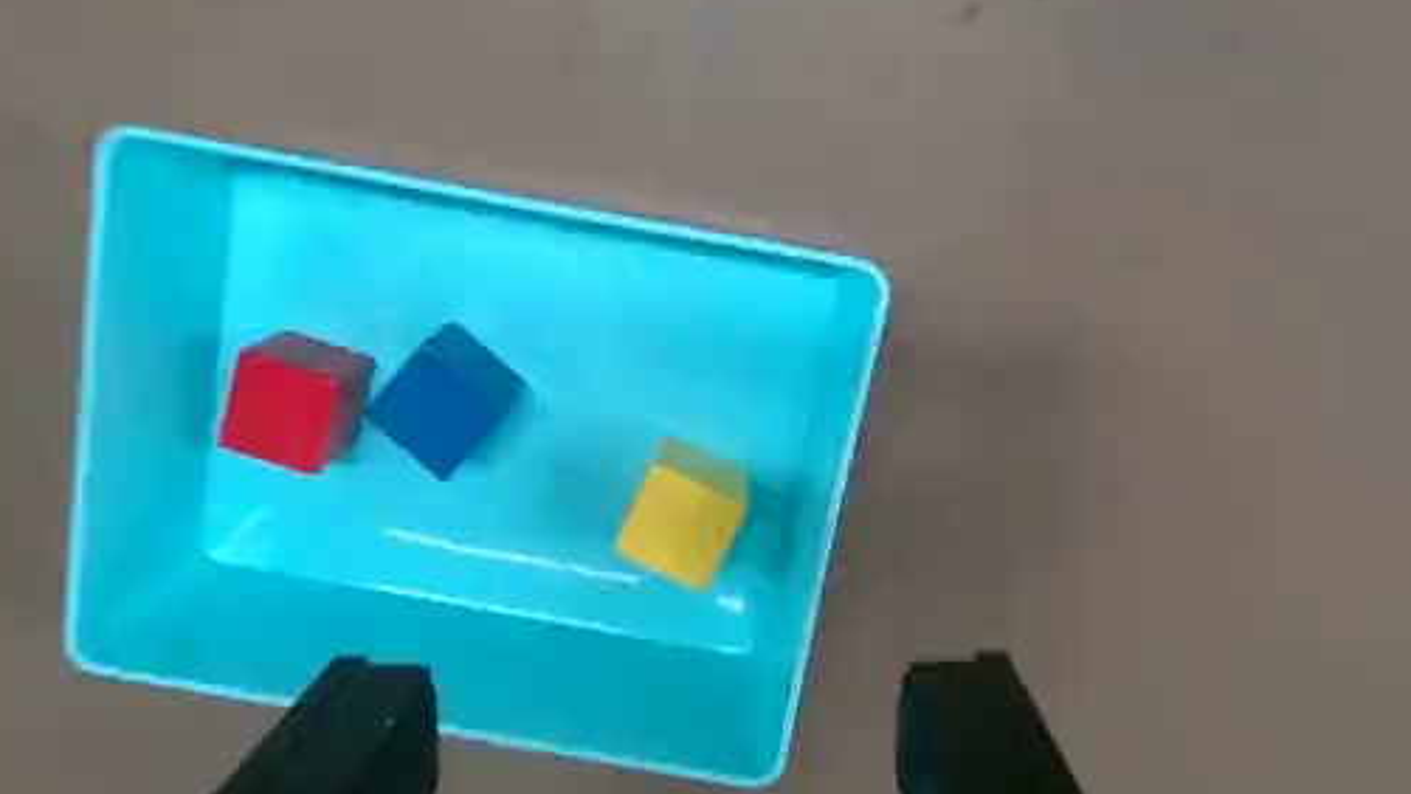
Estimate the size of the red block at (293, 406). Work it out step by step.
Physical size: about 6.1 cm
Edges: (276, 464), (314, 340)
Apparent size = sqrt((314 - 276)^2 + (464 - 340)^2) = 130 px
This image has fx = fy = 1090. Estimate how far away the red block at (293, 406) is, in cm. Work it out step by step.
Distance from the camera = focal length * physical size / apparent size = 1090 * 6.1 / 130 = 51.1 cm
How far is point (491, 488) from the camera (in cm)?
55.6
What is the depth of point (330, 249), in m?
0.53
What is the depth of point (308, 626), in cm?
52.9
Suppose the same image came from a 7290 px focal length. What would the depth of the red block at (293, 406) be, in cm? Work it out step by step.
Distance from the camera = focal length * physical size / apparent size = 7290 * 6.1 / 130 = 342.1 cm
